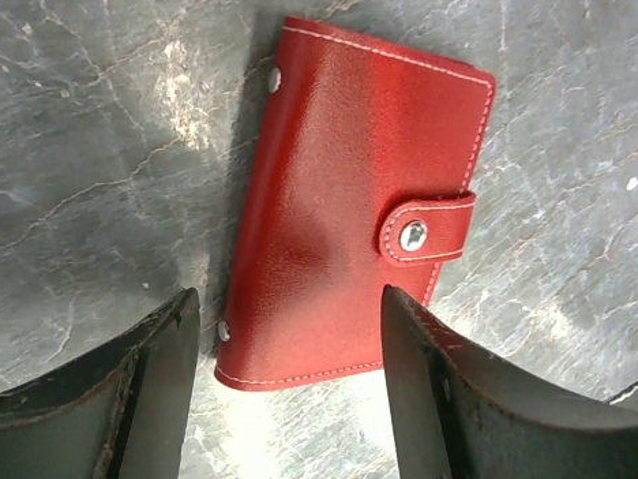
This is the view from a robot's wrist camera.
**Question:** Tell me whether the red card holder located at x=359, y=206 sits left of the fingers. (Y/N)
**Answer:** N.

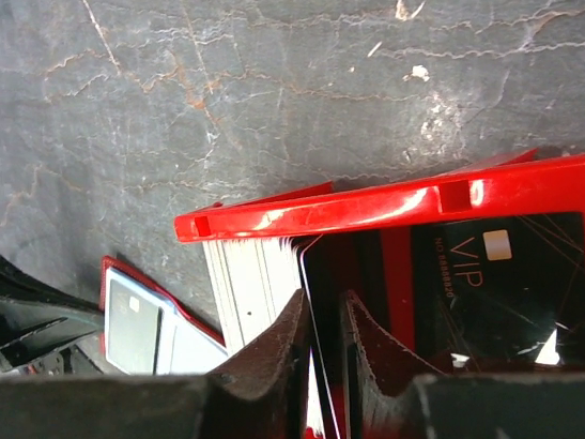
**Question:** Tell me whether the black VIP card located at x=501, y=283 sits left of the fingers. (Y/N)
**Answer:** N.

